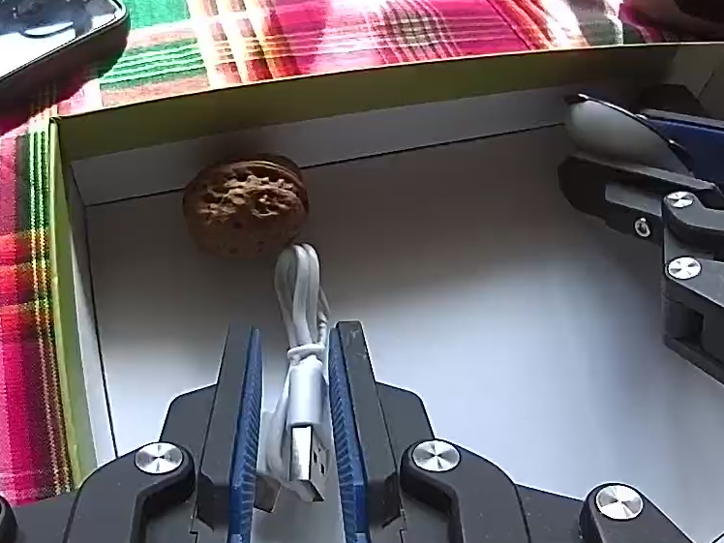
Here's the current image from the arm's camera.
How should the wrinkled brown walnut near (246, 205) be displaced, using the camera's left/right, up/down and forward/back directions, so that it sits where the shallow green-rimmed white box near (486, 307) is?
right: 0.061 m, down: 0.027 m, forward: 0.014 m
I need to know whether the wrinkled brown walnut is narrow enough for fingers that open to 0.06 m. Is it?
yes
